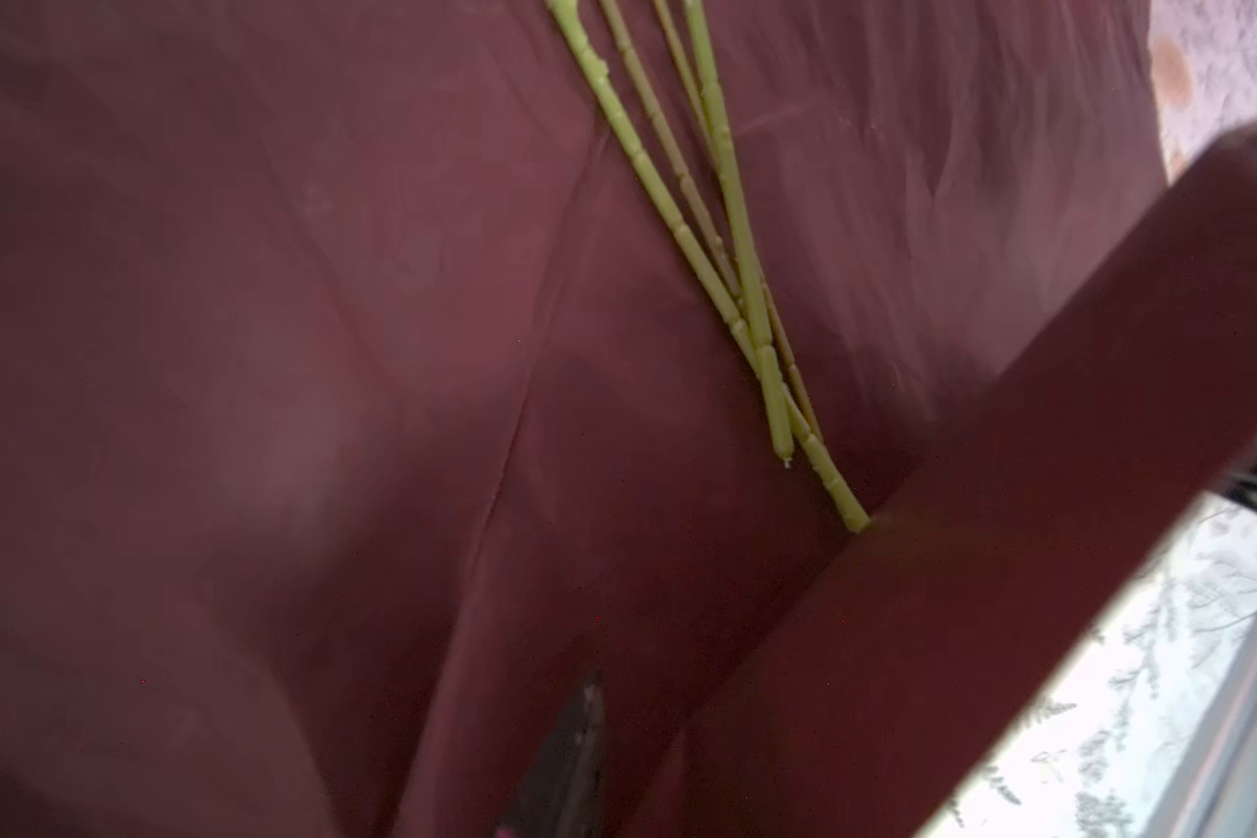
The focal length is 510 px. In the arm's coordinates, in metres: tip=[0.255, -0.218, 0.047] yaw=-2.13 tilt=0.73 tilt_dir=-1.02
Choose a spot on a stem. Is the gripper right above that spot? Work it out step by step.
Stem: pixel (757, 318)
Going straight down, the gripper lands at: (619, 642)
Error right in the picture ~ 0.038 m
Error up in the picture ~ 0.082 m
Picture right, in the arm's axes = (cos(yaw), sin(yaw)) = (cos(-2.13), sin(-2.13)) = (-0.531, -0.848)
Picture up, in the arm's axes = (-sin(yaw), cos(yaw)) = (0.848, -0.531)
Move = error right * picture right + error up * picture up = 0.038 * (-0.531, -0.848) + 0.082 * (0.848, -0.531) = (0.049, -0.076) m
Goal = tip + move = (0.255, -0.218) + (0.049, -0.076) = (0.304, -0.294) m
Length of the move = sqrt(0.049**2 + (-0.076)**2) = 0.090 m
Lined up (within 0.02 m)? 0.090 >= 0.02, so no
